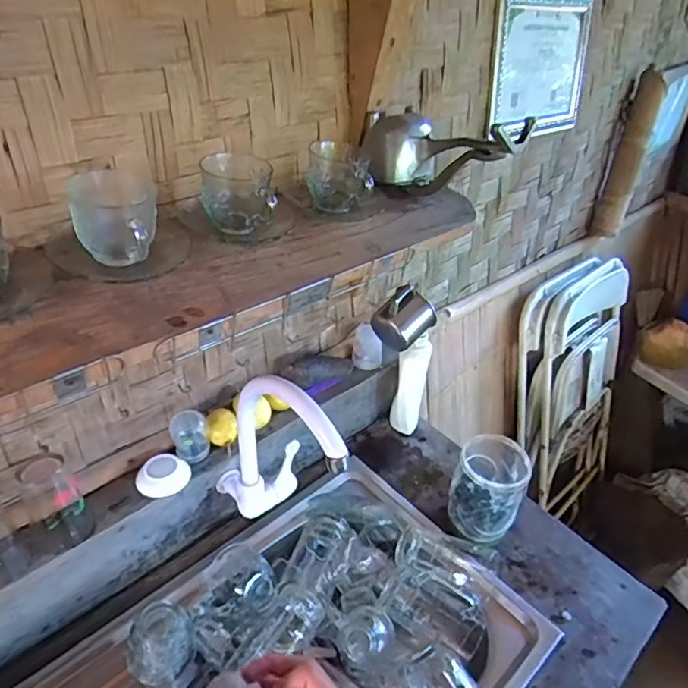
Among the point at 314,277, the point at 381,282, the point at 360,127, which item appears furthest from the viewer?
the point at 381,282

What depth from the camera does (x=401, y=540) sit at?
821 millimetres

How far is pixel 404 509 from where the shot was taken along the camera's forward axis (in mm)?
876

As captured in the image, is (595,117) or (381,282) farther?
(595,117)

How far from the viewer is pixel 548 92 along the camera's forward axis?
3.849 ft

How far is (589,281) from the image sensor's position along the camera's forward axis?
4.988ft

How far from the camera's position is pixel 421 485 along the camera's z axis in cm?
92.4

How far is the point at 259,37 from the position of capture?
67.7 cm

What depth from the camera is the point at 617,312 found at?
1.621 m

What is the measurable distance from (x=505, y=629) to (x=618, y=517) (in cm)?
125.6

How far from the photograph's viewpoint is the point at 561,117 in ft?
4.081

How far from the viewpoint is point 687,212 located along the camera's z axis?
1.794 meters

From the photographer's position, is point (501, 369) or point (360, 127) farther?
point (501, 369)

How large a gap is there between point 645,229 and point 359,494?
160.1 cm

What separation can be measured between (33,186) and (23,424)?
27.5cm

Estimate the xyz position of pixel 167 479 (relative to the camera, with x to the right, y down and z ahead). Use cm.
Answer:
(-23.7, 18.1, 74.1)

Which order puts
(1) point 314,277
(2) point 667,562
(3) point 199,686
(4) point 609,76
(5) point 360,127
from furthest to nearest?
(2) point 667,562, (4) point 609,76, (5) point 360,127, (3) point 199,686, (1) point 314,277

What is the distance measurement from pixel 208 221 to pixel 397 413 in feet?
1.672

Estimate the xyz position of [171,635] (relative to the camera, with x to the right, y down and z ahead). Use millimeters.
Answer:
(-204, 345, 656)

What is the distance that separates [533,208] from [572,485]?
1014 millimetres

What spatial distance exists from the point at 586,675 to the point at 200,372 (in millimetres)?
649

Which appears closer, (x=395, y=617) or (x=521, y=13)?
(x=395, y=617)

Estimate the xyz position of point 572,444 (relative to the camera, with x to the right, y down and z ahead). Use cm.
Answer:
(65.5, 28.7, 158.2)
